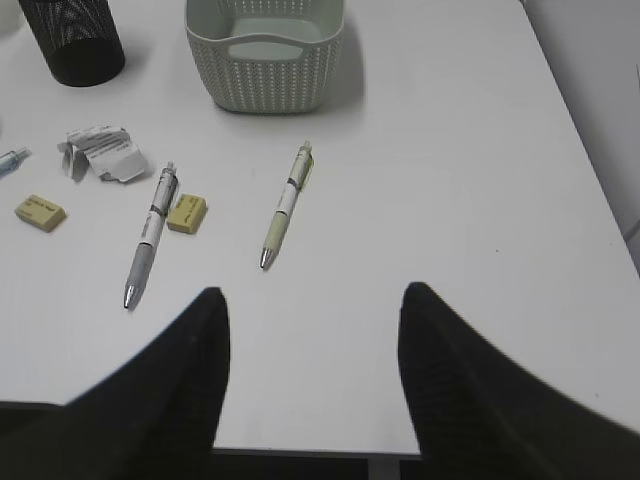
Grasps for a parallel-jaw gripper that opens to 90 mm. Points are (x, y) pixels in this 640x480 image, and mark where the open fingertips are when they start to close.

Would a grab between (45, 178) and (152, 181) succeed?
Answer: No

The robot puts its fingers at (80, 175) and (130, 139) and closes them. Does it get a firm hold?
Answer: Yes

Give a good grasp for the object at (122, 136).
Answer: [[54, 156], [158, 158]]

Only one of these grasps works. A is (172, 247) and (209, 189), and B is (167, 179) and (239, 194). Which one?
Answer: A

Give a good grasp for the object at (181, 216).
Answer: [[163, 209], [212, 222]]

